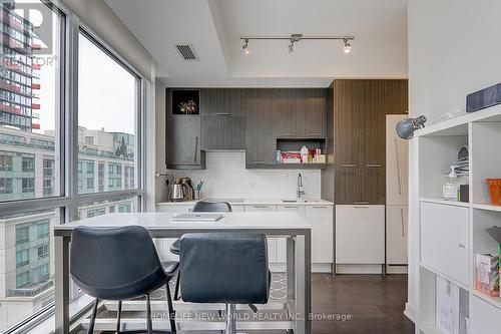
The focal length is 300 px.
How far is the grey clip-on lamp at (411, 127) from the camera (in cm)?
236.5
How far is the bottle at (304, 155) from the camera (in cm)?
445.7
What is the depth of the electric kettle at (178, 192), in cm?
431.2
